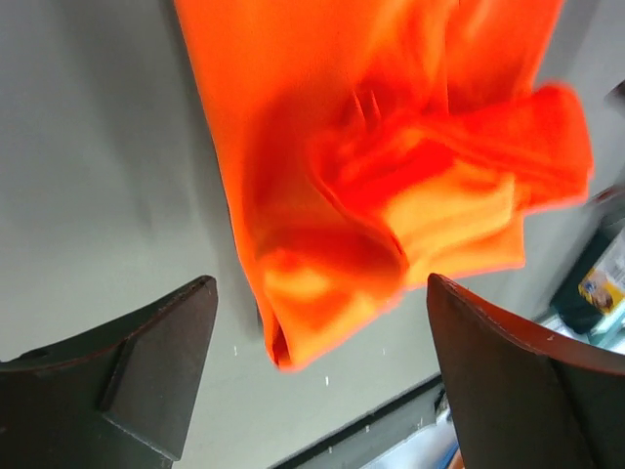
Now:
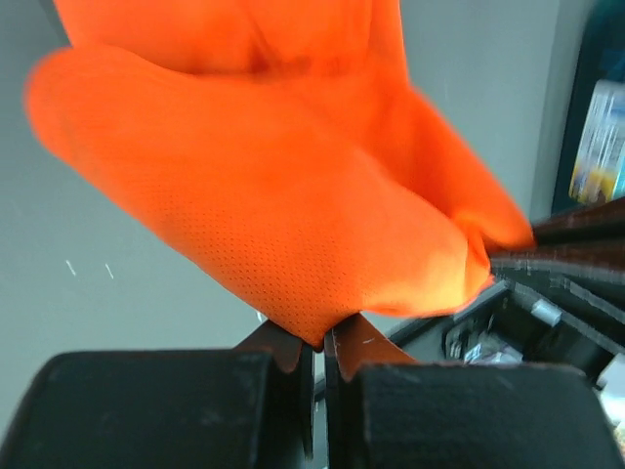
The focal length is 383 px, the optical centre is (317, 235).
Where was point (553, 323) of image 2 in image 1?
hidden
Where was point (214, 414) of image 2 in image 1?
on the gripper
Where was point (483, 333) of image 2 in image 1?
hidden
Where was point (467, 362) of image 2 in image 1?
on the gripper
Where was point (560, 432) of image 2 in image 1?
on the gripper
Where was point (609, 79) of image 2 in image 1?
out of view
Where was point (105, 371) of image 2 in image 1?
on the gripper
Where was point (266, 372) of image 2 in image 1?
on the gripper
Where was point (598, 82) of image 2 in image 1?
out of view
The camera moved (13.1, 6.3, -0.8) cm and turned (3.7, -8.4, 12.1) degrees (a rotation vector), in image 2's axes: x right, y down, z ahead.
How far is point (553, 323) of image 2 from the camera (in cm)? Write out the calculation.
Match in image 1: hidden, so can't triangulate
Depth by eye ≈ 46.6 cm
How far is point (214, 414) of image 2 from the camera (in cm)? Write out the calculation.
Match in image 1: it moves with the camera, so can't triangulate
Depth by eye ≈ 3.1 cm
